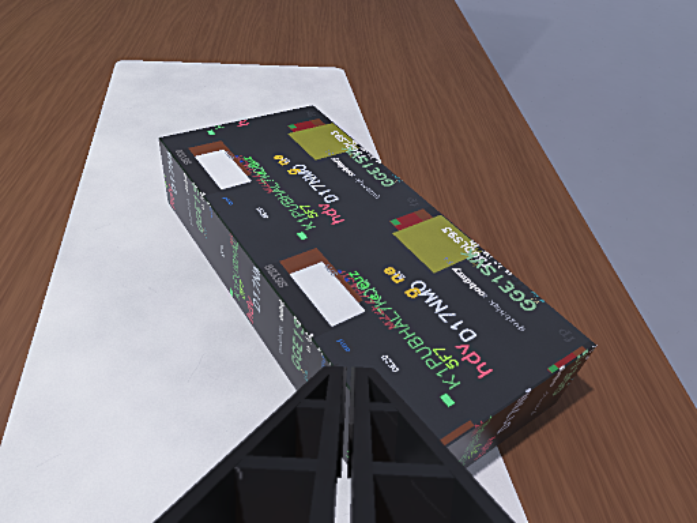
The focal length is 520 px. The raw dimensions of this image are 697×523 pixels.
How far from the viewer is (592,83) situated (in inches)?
85.53

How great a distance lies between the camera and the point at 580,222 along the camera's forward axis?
1.317ft

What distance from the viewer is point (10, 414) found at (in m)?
0.237

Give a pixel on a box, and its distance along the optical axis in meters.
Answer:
(368,277), 0.255 meters

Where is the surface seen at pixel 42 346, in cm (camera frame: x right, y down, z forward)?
(-15.5, 4.3, 26.5)

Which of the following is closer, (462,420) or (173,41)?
(462,420)

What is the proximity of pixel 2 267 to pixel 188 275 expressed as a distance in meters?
0.105

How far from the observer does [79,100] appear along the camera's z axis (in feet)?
1.465

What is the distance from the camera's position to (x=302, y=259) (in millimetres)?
259

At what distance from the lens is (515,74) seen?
215.0 centimetres

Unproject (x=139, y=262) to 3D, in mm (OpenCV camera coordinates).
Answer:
(-126, 0, 315)

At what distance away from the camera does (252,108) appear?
1.534 ft

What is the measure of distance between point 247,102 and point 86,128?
0.135 meters

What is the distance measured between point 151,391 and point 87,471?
0.044 m

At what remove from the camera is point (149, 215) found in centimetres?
34.7

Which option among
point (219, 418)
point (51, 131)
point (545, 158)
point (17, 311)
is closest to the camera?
point (219, 418)

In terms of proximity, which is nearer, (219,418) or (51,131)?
(219,418)
